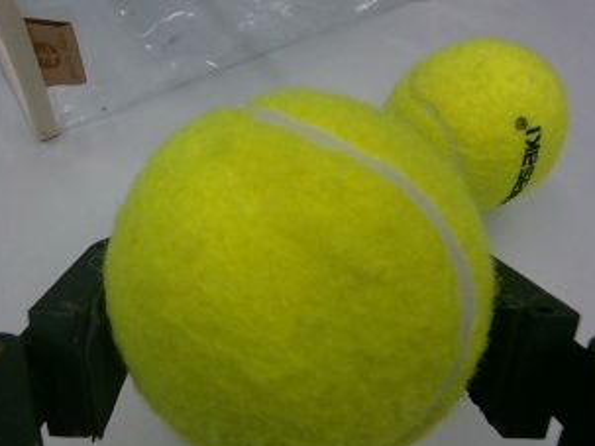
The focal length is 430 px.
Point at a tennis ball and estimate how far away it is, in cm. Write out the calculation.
Pixel: (480, 97)
Edges: (435, 53), (549, 172)
Size in pixels = √((549 - 435)² + (172 - 53)²) = 165 px
True size ≈ 5.9 cm
Depth = focal length · true size / size in pixels = 430 · 5.9 / 165 = 15.4 cm
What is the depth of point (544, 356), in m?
0.069
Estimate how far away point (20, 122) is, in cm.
21.4
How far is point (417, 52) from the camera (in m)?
0.243
